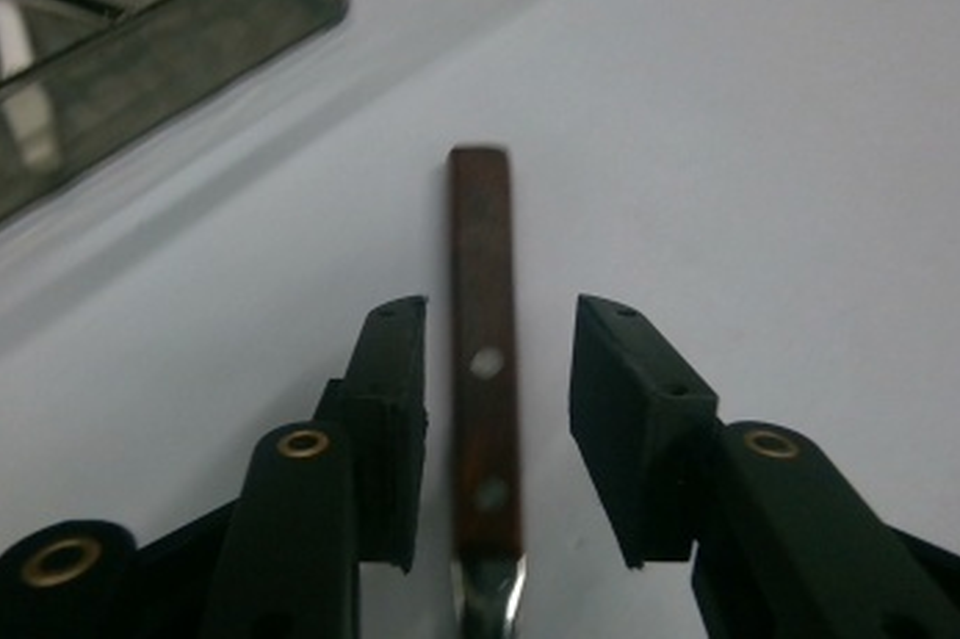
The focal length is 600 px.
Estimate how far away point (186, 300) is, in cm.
14.0
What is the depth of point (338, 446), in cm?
6.9
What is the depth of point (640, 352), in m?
0.08
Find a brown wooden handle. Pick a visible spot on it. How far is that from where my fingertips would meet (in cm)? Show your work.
Where the fingertips would meet: at (496, 347), depth ≈ 11.4 cm
Brown wooden handle: at (488, 524), depth ≈ 11.2 cm
Ahead = object depth - fingertip depth = 11.2 - 11.4 = -0.2 cm
Right of the fingertips ≈ -0.2 cm
Down from the fingertips ≈ 3.3 cm
Total distance = √(ahead² + right² + down²) = √((-0.2)² + (-0.2)² + 3.3²) = 3.3 cm
